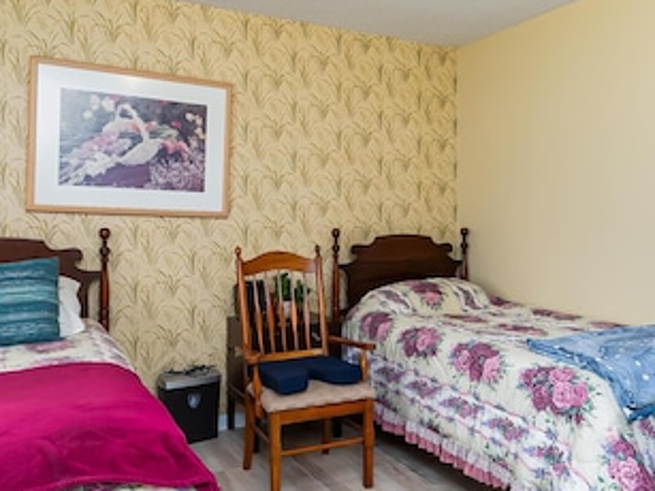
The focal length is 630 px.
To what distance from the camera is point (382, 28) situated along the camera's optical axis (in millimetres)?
4206

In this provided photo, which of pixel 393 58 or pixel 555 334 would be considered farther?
pixel 393 58

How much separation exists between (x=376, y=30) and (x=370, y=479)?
2849 mm

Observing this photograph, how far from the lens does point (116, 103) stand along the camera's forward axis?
364 cm

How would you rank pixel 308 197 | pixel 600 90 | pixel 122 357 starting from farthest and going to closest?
pixel 308 197 → pixel 600 90 → pixel 122 357

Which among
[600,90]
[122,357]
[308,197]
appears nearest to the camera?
[122,357]

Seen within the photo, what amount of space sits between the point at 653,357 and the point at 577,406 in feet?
1.33

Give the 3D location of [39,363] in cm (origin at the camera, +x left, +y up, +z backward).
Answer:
(110, -45, -251)

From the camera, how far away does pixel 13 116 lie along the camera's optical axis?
3457mm

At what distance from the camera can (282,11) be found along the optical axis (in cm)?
390

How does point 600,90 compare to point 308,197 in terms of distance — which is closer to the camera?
point 600,90

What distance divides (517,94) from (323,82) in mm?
1291

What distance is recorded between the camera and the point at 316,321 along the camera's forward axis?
13.0 feet

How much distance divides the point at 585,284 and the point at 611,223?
1.32 ft

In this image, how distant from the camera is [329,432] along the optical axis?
3510 millimetres

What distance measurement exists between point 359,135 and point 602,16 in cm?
167

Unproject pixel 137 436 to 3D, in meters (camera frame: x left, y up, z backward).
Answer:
(0.52, -0.53, -1.81)

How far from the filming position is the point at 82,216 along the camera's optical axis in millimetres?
3617

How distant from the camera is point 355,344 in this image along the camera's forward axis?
3.25 metres

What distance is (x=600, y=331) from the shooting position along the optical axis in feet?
9.45

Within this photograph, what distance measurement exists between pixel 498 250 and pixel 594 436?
2.23 meters

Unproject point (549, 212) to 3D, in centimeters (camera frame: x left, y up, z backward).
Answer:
(-139, 21, -386)

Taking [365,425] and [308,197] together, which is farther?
[308,197]
